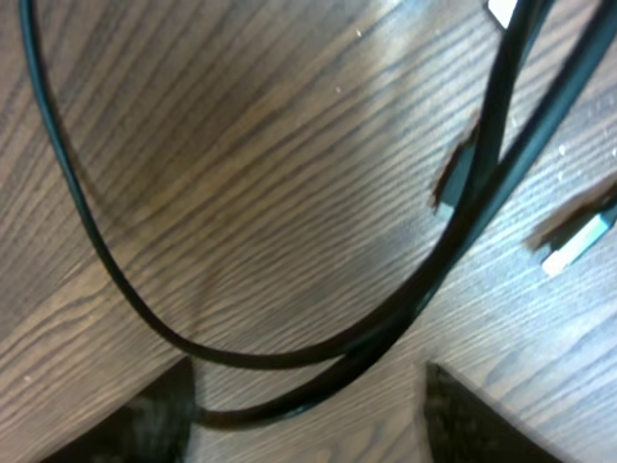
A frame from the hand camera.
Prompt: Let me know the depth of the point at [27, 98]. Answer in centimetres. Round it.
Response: About 15 cm.

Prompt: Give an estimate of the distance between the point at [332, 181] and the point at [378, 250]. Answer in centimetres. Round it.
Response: About 4 cm apart.

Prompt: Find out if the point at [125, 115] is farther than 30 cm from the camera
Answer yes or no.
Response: no

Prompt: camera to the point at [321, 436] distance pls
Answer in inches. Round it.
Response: The point at [321, 436] sits about 9 in away.

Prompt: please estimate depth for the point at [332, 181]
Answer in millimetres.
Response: The point at [332, 181] sits about 164 mm away.

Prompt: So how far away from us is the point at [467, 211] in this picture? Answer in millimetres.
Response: Approximately 165 mm.

